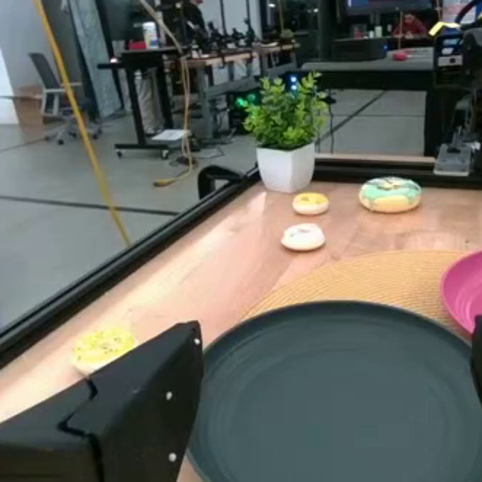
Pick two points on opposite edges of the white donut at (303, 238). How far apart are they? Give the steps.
Physical span ≈ 4.8 cm
Edge pixels: (281, 241), (323, 234)
Span in pixels = √((323 − 281)² + (241 − 234)²) = 43 px
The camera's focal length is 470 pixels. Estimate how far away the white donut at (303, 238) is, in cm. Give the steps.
Distance from the camera = focal length × physical span / span in pixels = 470 × 4.8 / 43 = 52.5 cm
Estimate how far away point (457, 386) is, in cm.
30.4
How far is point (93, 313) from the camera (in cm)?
44.1
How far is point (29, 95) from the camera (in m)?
5.275
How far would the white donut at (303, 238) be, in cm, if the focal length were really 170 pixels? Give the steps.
Distance from the camera = focal length × physical span / span in pixels = 170 × 4.8 / 43 = 19.0 cm
